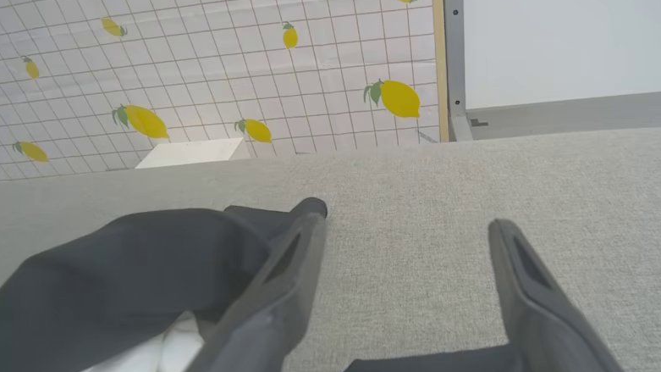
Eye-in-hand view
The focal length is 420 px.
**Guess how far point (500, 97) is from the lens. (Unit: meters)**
~0.968 m

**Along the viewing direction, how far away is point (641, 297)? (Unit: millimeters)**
~212 mm

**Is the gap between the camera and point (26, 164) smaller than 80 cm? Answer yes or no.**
No

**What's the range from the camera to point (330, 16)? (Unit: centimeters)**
~77.4 cm

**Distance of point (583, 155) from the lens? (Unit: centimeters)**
~33.4 cm

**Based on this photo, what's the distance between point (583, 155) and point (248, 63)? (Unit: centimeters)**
~68.5 cm

